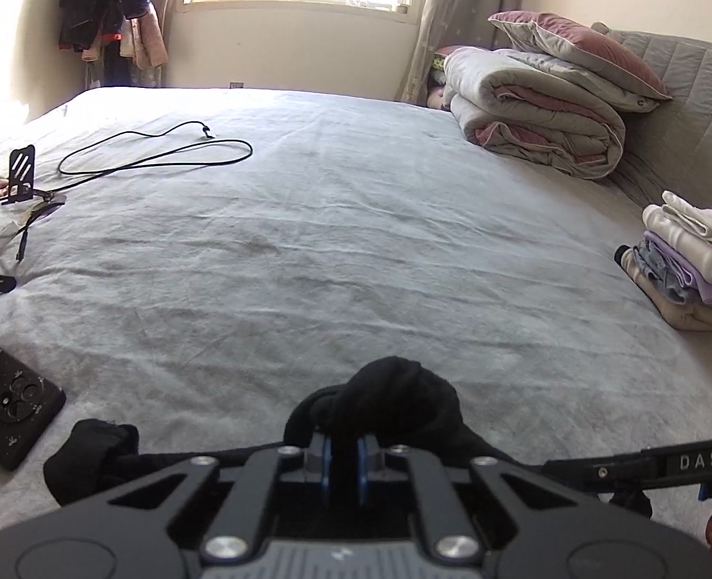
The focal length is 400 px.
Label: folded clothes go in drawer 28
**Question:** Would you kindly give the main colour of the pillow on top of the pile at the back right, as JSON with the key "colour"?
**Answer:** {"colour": "pink"}

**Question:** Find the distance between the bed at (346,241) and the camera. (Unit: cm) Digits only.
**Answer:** 43.5

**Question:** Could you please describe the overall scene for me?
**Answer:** The photo shows a bedroom with a large bed covered by a light grey sheet, with a window at the back. Rolled bedding and pillows are piled near a grey headboard, and a stack of folded clothes sits on the right. A black cable and some small dark objects lie on the left, with the black gripper in the foreground.

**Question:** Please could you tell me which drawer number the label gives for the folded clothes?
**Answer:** The label says the folded clothes go in drawer 28.

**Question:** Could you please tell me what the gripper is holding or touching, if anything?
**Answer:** A bunched black fabric item

